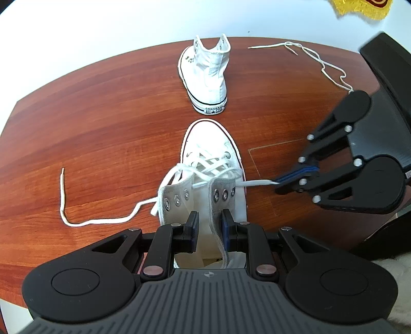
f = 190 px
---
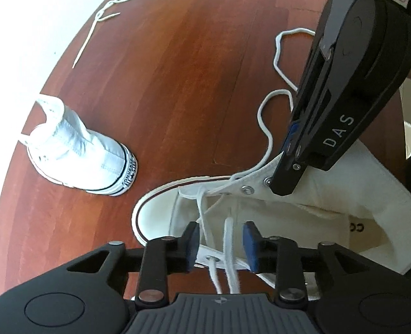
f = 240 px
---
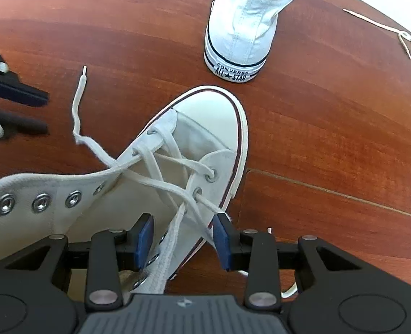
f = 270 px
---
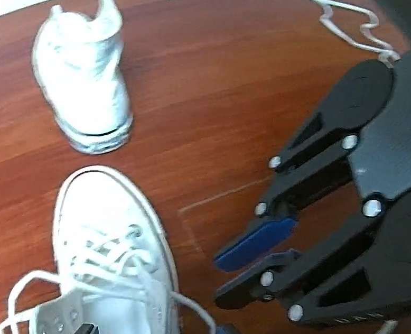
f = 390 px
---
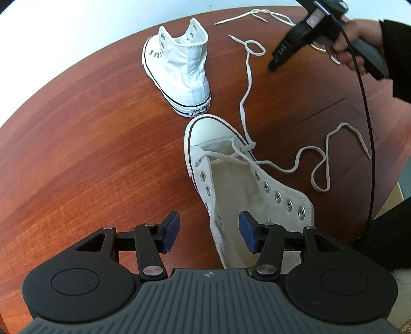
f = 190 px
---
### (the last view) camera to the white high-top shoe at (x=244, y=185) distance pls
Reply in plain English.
The white high-top shoe at (x=244, y=185) has a depth from the camera of 217 mm.

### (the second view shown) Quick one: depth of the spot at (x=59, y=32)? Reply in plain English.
The z-distance from the camera to the spot at (x=59, y=32) is 438 mm.

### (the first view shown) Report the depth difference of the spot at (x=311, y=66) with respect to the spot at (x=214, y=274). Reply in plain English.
Seen from the camera, the spot at (x=311, y=66) lies further off than the spot at (x=214, y=274) by about 435 mm.

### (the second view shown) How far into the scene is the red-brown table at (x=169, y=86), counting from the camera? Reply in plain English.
The red-brown table at (x=169, y=86) has a depth from the camera of 315 mm.

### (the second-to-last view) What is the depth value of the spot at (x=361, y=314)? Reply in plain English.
The distance from the camera to the spot at (x=361, y=314) is 133 mm.

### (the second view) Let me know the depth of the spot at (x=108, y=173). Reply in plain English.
The spot at (x=108, y=173) has a depth from the camera of 242 mm.

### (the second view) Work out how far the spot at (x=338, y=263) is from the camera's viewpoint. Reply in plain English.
The spot at (x=338, y=263) has a depth from the camera of 70 mm.

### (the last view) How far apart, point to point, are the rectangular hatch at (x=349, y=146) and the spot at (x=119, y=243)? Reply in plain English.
The straight-line distance between the rectangular hatch at (x=349, y=146) and the spot at (x=119, y=243) is 365 mm.

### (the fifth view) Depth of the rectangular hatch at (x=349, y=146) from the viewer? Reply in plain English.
The rectangular hatch at (x=349, y=146) sits 283 mm from the camera.

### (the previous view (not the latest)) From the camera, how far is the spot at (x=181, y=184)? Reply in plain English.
Seen from the camera, the spot at (x=181, y=184) lies at a depth of 382 mm.

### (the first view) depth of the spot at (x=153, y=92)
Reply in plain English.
The distance from the camera to the spot at (x=153, y=92) is 397 mm.

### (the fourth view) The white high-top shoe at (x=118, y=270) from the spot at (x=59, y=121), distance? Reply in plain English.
Straight-line distance, the white high-top shoe at (x=118, y=270) to the spot at (x=59, y=121): 215 mm.

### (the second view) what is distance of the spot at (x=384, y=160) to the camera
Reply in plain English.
The distance from the camera to the spot at (x=384, y=160) is 202 mm.

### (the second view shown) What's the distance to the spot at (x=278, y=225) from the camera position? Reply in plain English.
The spot at (x=278, y=225) sits 189 mm from the camera.

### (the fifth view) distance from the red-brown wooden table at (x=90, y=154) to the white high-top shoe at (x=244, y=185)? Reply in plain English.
Measured in 3D, the distance from the red-brown wooden table at (x=90, y=154) to the white high-top shoe at (x=244, y=185) is 246 mm.

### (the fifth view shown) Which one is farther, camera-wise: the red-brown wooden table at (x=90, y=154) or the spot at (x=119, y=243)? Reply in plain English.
Of the red-brown wooden table at (x=90, y=154) and the spot at (x=119, y=243), the one sitting further away is the red-brown wooden table at (x=90, y=154).

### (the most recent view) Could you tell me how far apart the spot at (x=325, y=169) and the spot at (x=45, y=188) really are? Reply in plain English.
The direct distance between the spot at (x=325, y=169) and the spot at (x=45, y=188) works out to 476 mm.

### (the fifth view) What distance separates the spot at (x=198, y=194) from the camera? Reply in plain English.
The camera sees the spot at (x=198, y=194) at a depth of 251 mm.

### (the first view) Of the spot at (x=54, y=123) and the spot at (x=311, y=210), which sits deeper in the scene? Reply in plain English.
Of the two, the spot at (x=54, y=123) and the spot at (x=311, y=210), the farther is the spot at (x=54, y=123).

